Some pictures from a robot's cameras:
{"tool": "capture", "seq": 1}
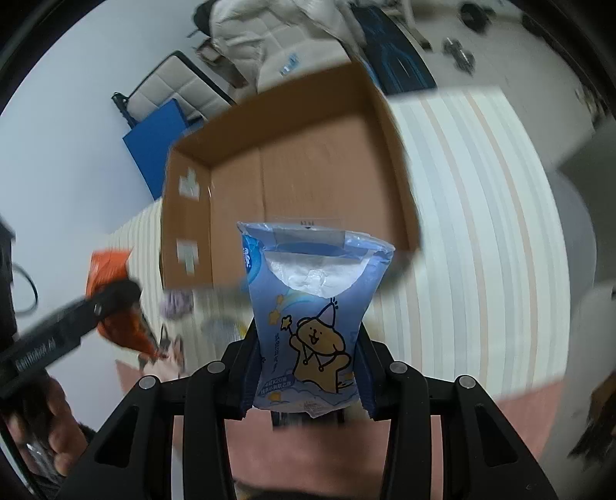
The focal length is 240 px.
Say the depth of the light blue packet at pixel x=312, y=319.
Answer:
0.093 meters
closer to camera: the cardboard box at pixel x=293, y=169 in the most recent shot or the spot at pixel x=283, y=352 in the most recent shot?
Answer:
the spot at pixel x=283, y=352 in the most recent shot
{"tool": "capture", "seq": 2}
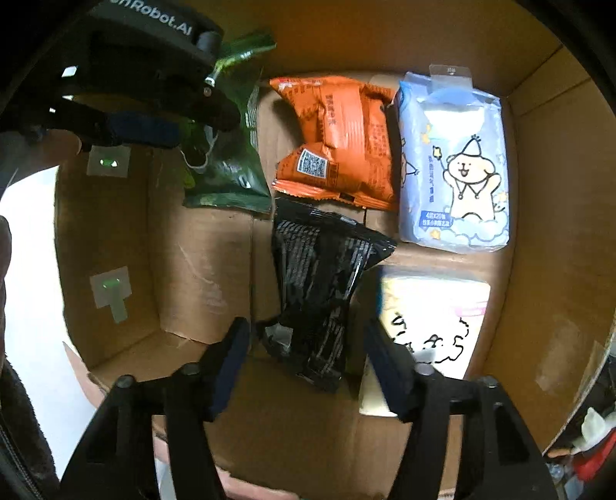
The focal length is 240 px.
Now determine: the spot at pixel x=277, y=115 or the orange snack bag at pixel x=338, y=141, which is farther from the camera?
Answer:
the spot at pixel x=277, y=115
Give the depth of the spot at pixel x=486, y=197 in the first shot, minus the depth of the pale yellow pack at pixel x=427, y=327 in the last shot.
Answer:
0.128 meters
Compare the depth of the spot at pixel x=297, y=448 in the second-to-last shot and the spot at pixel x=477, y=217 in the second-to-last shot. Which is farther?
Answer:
the spot at pixel x=297, y=448 in the second-to-last shot
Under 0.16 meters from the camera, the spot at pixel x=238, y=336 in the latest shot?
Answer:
yes
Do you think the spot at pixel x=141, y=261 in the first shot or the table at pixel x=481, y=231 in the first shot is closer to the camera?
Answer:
the table at pixel x=481, y=231 in the first shot
